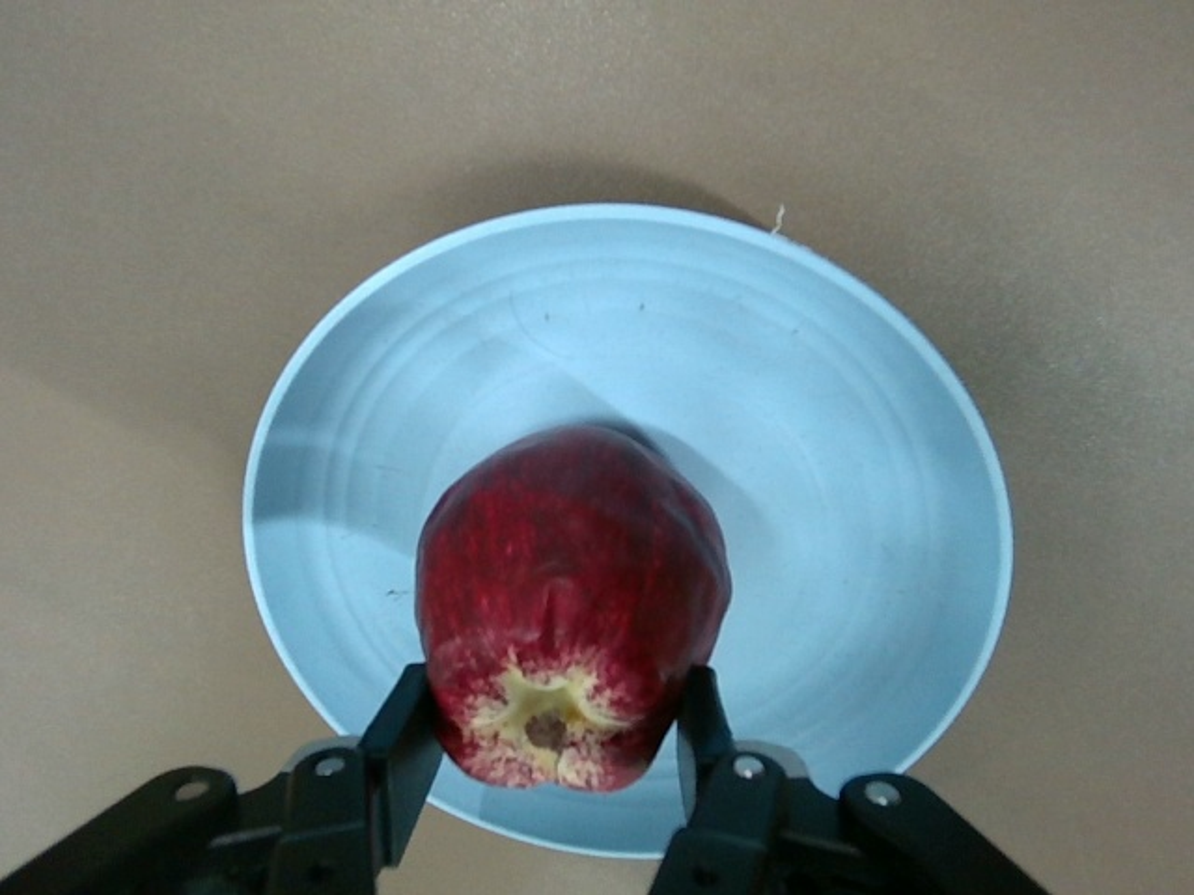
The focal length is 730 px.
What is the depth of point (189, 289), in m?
0.19
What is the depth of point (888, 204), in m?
0.17
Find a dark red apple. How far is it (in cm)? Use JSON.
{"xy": [573, 573], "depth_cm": 13.1}
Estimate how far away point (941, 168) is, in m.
0.17
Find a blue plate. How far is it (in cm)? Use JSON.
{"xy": [834, 446], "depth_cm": 18.6}
